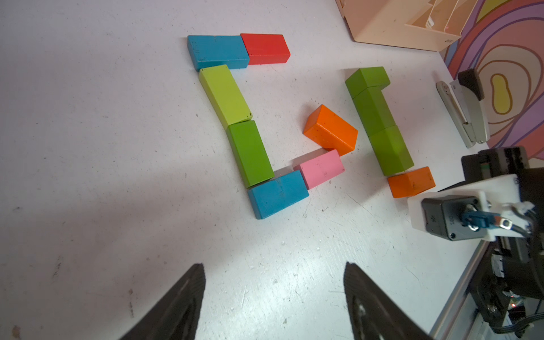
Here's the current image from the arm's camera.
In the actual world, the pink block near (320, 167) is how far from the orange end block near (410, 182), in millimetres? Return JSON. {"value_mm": 138}
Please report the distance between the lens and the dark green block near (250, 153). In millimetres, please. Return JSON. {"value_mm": 189}
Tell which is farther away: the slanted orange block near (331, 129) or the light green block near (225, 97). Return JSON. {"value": "slanted orange block"}
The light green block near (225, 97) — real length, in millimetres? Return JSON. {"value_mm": 61}
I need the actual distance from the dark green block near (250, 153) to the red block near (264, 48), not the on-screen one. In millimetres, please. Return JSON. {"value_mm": 128}
